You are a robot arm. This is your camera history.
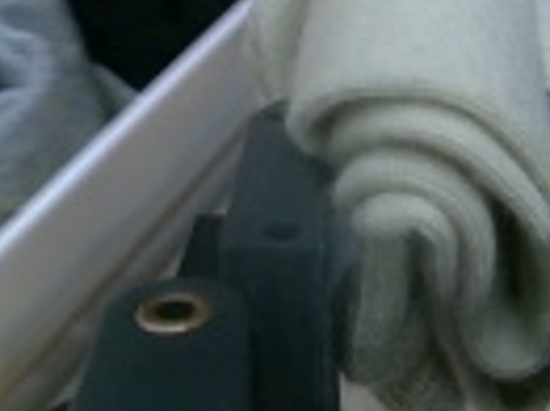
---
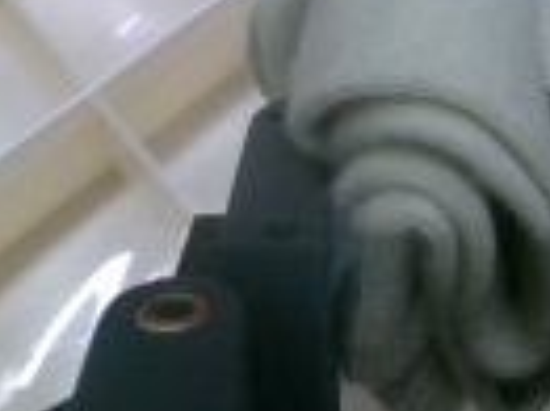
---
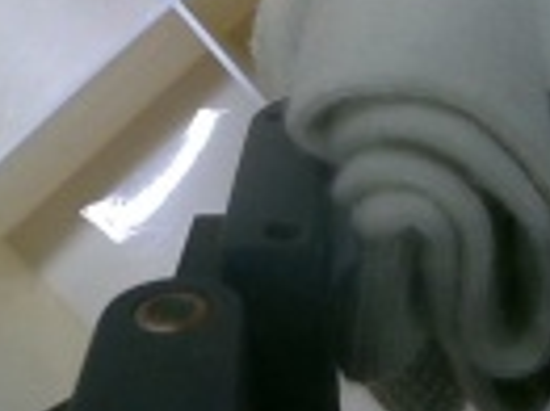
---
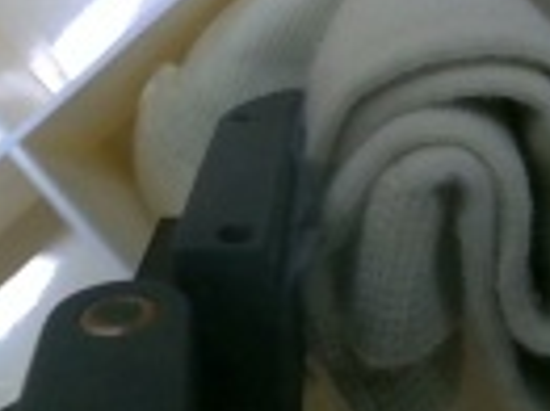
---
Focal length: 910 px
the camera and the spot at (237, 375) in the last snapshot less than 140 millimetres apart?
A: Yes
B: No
A
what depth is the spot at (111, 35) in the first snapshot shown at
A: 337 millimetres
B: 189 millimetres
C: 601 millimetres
B
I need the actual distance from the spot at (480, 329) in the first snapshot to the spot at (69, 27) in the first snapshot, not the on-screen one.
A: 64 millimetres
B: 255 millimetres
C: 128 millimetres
C
